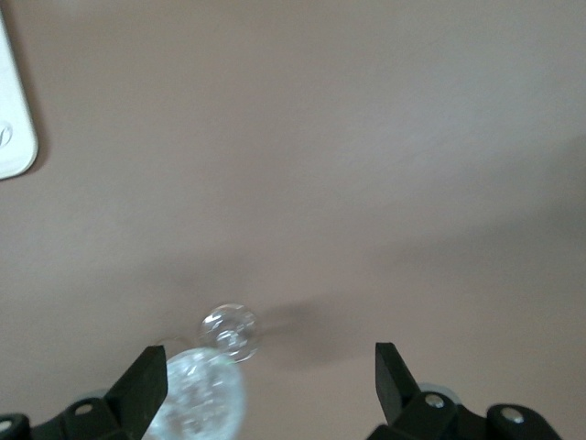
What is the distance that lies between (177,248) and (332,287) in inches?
7.28

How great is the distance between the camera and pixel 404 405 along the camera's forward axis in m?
0.111

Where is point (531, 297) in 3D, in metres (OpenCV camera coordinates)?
(0.274, 0.088, 0.407)

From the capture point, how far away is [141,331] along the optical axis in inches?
16.38

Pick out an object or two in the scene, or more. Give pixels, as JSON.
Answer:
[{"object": "stemmed glass", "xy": [229, 331]}]

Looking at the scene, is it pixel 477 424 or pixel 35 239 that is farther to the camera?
pixel 35 239

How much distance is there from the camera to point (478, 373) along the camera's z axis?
41.4 centimetres

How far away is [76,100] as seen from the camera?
0.398 metres

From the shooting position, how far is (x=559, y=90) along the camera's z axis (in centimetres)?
39.1

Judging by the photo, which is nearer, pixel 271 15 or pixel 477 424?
pixel 477 424

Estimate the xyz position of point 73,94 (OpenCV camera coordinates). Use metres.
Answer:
(-0.251, -0.143, 0.397)

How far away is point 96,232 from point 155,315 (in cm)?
11.8

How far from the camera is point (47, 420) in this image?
1.401 ft

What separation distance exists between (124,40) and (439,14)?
0.351 metres

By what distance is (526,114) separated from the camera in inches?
15.48

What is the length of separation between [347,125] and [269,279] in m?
0.195

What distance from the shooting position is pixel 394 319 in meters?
0.411

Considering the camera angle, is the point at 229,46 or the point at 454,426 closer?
the point at 454,426
